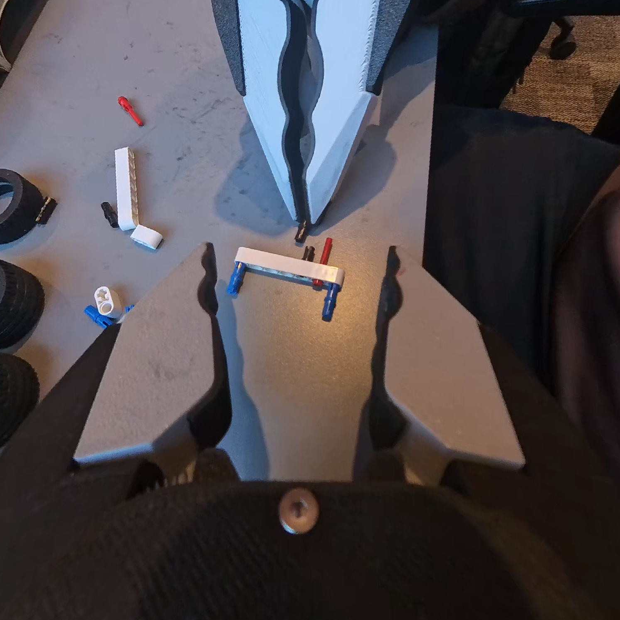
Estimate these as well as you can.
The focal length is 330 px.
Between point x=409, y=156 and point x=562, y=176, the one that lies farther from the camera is point x=562, y=176.
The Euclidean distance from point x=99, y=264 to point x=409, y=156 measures 0.181 m.
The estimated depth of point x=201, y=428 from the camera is 0.071 m.
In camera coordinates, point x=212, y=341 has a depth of 0.086 m.
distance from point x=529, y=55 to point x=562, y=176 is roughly 0.716 m
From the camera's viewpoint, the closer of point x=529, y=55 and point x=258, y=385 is point x=258, y=385.
